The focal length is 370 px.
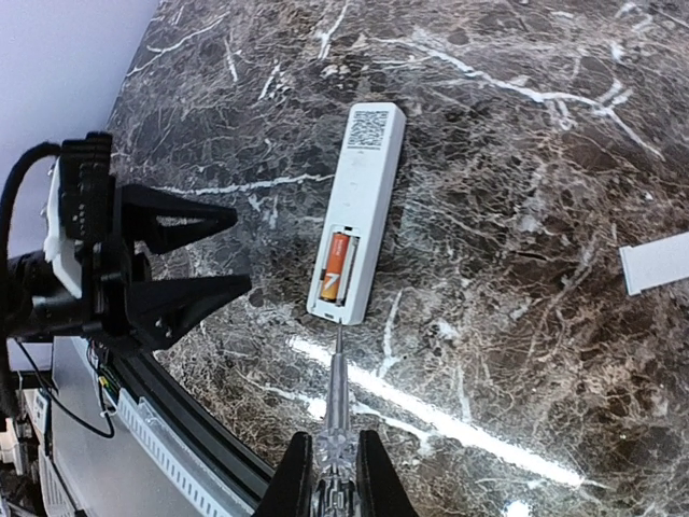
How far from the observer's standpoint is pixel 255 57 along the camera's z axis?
0.339 m

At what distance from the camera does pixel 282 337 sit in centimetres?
28.1

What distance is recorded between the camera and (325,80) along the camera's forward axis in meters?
0.286

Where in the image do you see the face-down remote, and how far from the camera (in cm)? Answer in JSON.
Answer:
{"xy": [364, 194], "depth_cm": 23.0}

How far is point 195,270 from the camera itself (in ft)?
1.140

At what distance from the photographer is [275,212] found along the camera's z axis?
0.298 metres

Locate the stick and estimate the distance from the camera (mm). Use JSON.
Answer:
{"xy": [337, 379], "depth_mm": 117}

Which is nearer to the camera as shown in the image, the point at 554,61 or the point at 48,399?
the point at 554,61

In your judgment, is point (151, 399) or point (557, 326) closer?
point (557, 326)

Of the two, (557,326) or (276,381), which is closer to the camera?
(557,326)

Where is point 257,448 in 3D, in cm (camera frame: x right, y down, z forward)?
(-6.6, 16.2, 28.4)

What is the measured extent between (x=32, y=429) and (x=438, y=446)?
1260mm

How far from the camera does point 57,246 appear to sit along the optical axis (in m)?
0.150

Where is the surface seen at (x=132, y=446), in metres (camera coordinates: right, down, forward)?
(-0.266, 0.247, 0.395)

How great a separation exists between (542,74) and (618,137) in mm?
64

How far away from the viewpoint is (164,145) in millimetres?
413

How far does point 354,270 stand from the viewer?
9.08 inches

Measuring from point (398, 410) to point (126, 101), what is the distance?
0.606 meters

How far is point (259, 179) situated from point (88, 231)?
6.99 inches
